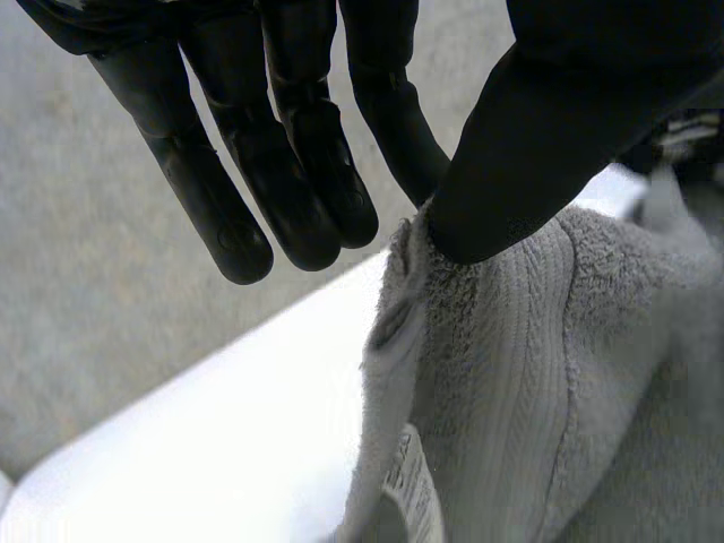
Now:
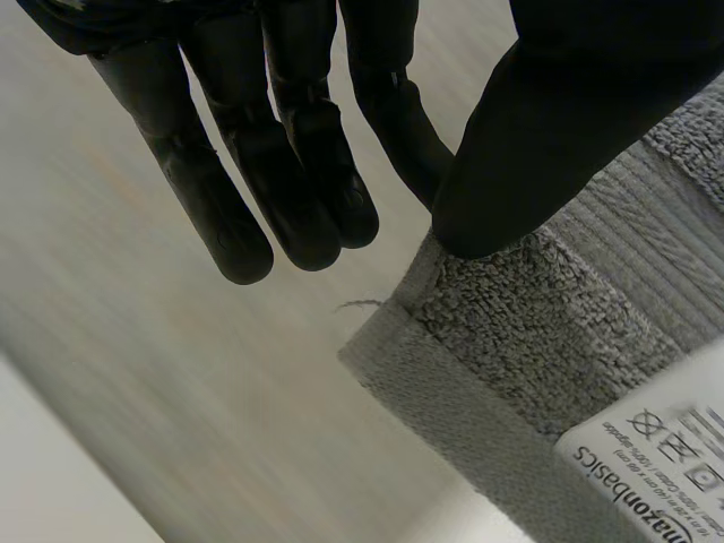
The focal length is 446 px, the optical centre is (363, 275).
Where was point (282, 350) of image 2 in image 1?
[60, 215]
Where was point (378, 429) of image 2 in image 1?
[148, 305]
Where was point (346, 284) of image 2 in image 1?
[139, 169]
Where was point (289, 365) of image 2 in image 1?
[65, 232]
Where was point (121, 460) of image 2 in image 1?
out of view
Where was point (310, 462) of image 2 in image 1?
[74, 322]
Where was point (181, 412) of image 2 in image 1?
out of view
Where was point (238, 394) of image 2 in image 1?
[3, 247]
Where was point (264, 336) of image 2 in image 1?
[42, 198]
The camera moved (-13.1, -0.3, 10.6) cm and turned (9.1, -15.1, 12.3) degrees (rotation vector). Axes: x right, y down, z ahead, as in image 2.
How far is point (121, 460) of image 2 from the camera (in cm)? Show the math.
In image 1: out of view, so can't triangulate
Depth ≈ 51.6 cm
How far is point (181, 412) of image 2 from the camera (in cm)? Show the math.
In image 1: out of view, so can't triangulate
Depth ≈ 53.3 cm
